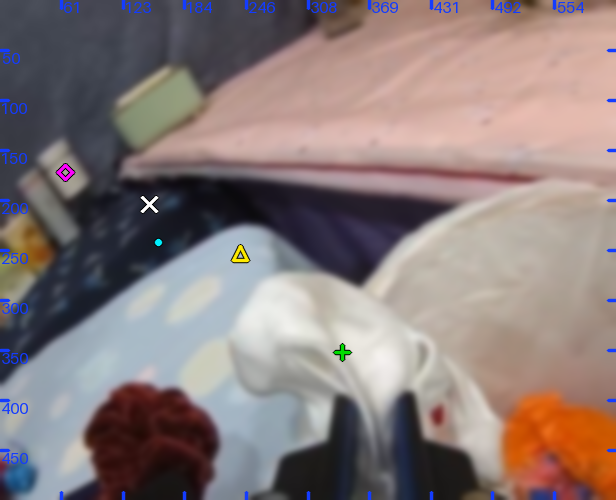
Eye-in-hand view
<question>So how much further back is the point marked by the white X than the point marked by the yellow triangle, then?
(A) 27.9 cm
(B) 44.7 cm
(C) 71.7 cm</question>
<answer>(B) 44.7 cm</answer>
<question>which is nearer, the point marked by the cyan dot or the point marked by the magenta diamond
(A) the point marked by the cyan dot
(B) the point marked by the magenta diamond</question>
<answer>(A) the point marked by the cyan dot</answer>
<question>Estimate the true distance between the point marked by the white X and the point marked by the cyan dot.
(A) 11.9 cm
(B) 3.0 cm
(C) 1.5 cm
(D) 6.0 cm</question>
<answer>(A) 11.9 cm</answer>
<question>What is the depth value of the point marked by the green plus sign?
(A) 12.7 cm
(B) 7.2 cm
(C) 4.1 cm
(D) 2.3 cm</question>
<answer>(A) 12.7 cm</answer>
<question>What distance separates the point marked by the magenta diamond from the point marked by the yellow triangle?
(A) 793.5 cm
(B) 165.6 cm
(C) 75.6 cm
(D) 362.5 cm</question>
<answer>(C) 75.6 cm</answer>
